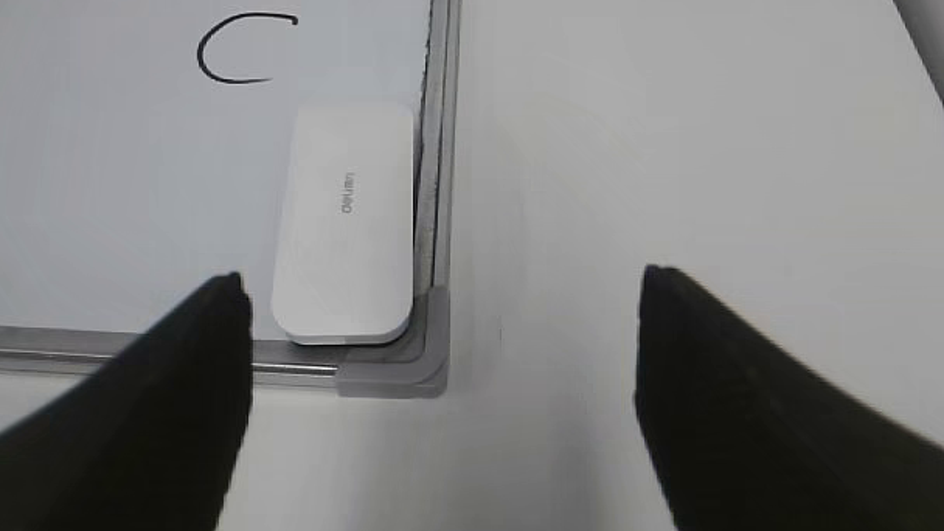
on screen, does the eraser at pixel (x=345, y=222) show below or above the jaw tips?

above

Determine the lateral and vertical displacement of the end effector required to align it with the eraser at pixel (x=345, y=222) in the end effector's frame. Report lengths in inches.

left by 1.8 in and down by 4.7 in

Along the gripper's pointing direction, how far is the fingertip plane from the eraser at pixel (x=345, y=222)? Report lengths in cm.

around 24.8 cm

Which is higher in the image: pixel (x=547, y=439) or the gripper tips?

the gripper tips

